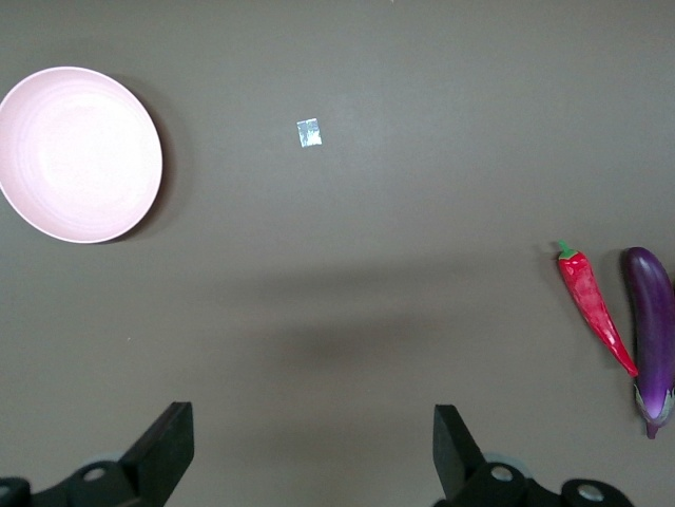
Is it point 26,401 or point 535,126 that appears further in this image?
point 26,401

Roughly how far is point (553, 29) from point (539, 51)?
27 mm

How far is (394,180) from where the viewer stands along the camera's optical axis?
0.492 metres

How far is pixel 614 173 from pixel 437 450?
48.2 centimetres

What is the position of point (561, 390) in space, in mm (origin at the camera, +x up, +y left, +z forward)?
(-173, -289, 531)

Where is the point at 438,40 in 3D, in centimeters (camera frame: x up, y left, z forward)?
(24.9, -11.2, 46.5)

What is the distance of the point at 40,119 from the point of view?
479mm

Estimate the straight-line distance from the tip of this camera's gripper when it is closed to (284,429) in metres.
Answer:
0.424

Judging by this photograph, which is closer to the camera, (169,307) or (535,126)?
(535,126)

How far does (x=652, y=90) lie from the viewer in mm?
469

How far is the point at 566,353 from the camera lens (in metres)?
0.523

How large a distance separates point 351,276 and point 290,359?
0.136 m

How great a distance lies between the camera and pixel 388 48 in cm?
46.8

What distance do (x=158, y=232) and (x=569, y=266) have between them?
19.68 inches

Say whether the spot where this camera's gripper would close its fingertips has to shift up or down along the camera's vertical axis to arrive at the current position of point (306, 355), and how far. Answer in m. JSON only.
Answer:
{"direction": "down", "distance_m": 0.064}

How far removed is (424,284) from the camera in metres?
0.512

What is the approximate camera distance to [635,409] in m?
0.533

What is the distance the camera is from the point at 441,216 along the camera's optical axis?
498 millimetres

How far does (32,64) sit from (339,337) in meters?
0.492

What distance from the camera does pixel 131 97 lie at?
45.9cm

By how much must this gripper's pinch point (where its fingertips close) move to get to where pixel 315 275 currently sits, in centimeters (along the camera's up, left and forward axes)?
(4.1, 2.1, 34.9)

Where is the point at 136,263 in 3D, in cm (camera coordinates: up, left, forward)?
(-0.7, 25.9, 51.6)

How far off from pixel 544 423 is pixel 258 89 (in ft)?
1.834

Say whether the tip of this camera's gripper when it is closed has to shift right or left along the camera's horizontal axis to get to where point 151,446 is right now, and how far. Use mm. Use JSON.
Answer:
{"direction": "left", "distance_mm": 45}
